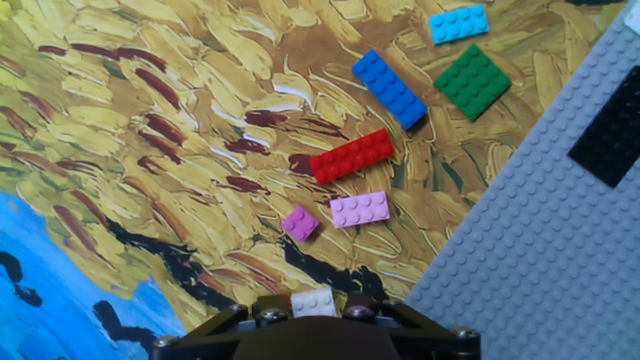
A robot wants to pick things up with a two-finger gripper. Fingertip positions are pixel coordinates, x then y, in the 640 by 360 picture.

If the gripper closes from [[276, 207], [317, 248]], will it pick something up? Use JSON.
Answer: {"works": true}

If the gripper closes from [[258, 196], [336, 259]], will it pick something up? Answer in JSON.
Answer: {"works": true}

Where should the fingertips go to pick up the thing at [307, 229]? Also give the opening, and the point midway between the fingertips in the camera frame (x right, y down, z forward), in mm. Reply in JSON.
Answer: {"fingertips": [[276, 201], [325, 245]], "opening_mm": 38, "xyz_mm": [-13, 28, 261]}

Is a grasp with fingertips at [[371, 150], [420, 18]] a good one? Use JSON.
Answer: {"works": false, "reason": "blocked"}

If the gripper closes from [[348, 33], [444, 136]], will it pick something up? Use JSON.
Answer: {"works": true}

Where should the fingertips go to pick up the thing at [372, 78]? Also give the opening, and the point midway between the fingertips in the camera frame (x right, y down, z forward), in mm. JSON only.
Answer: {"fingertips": [[369, 110], [406, 70]], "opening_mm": 31, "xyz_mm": [38, -49, 261]}

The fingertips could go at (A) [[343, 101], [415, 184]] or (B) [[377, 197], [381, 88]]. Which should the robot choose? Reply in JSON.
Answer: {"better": "A", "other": "blocked"}

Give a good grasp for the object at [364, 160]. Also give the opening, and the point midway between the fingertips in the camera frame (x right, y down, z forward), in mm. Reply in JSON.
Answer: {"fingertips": [[292, 172], [410, 143]], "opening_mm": 70, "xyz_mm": [16, -10, 261]}

